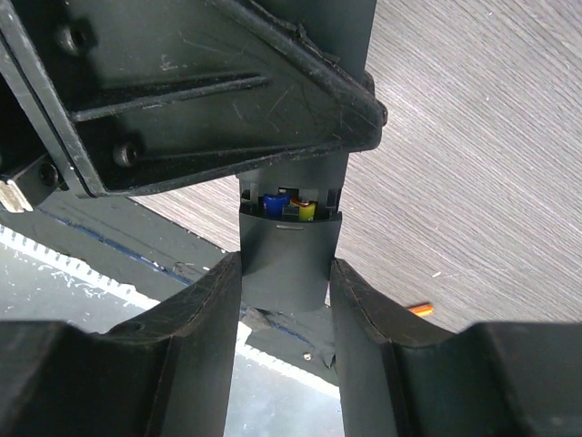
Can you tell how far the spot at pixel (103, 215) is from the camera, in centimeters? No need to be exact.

33 cm

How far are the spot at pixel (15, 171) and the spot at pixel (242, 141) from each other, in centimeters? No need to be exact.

6 cm

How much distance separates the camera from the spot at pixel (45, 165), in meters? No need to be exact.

0.09 m

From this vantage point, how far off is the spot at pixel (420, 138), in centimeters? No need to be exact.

27 cm

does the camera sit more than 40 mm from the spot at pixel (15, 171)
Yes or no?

Yes

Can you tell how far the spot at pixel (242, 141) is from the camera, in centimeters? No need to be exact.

10 cm

